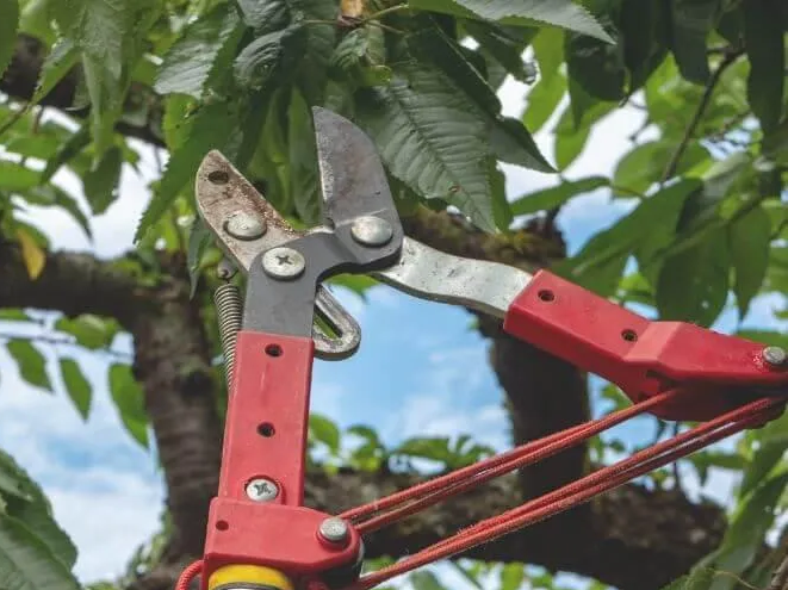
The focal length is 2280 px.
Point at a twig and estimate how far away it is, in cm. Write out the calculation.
Position in the image: (699, 113)
Edge pixels: (662, 182), (732, 49)
Size in the image = √((732 − 662)² + (182 − 49)²) = 150 px
True size ≈ 8.6 cm
Distance from the camera = focal length × true size / size in the image = 2280 × 8.6 / 150 = 130.7 cm
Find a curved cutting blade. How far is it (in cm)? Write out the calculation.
Position in the image: (349, 171)
Edge pixels: (323, 109), (367, 213)
Size in the image = √((367 − 323)² + (213 − 109)²) = 113 px
True size ≈ 4.4 cm
Distance from the camera = focal length × true size / size in the image = 2280 × 4.4 / 113 = 88.8 cm
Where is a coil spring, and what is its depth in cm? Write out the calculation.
Position in the image: (228, 323)
Edge pixels: (228, 283), (230, 387)
Size in the image = √((230 − 228)² + (387 − 283)²) = 104 px
True size ≈ 4.1 cm
Distance from the camera = focal length × true size / size in the image = 2280 × 4.1 / 104 = 89.9 cm
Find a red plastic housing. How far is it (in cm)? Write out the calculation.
Position in the image: (272, 459)
Edge pixels: (267, 335), (272, 566)
Size in the image = √((272 − 267)² + (566 − 335)²) = 231 px
True size ≈ 8.3 cm
Distance from the camera = focal length × true size / size in the image = 2280 × 8.3 / 231 = 81.9 cm
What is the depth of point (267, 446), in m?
0.821
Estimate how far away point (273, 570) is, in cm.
79.2
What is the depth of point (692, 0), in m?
1.120
